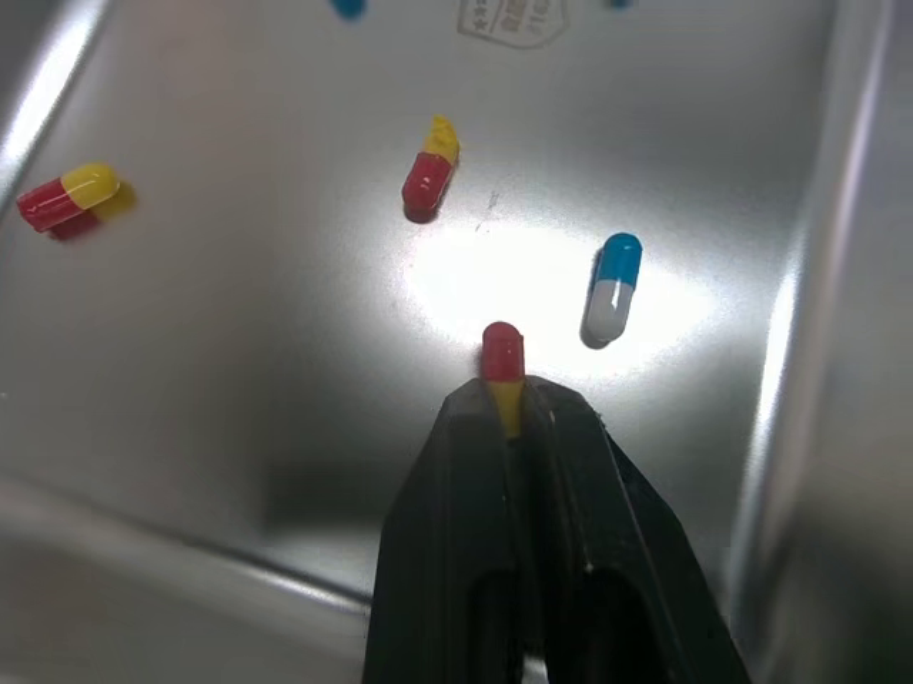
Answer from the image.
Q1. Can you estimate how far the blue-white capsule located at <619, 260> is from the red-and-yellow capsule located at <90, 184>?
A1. Around 104mm

